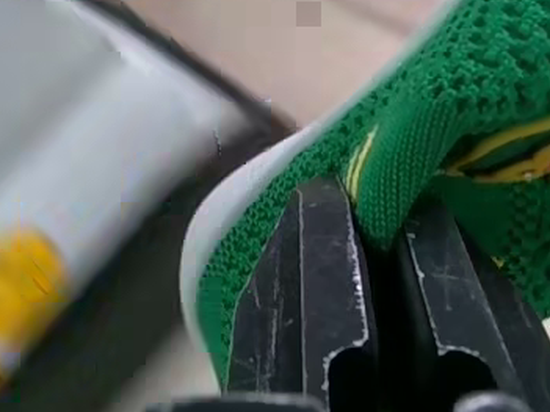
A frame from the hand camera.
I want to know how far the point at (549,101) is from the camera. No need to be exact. 8 centimeters
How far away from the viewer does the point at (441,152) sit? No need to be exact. 8 centimeters
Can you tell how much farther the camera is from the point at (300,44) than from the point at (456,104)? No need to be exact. 19 centimeters
